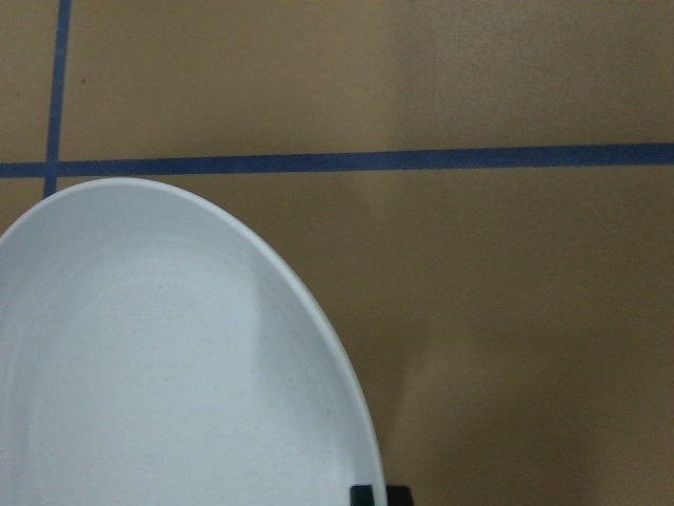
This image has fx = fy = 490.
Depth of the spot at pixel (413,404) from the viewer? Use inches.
The spot at pixel (413,404) sits about 9.7 in away.
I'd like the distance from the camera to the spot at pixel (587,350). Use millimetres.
I'd estimate 229 mm.
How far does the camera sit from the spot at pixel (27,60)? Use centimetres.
Roughly 32.8 cm.
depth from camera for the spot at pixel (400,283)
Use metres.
Depth: 0.253 m.
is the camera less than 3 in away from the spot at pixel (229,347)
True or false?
False
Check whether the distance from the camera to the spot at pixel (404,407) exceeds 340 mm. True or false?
False
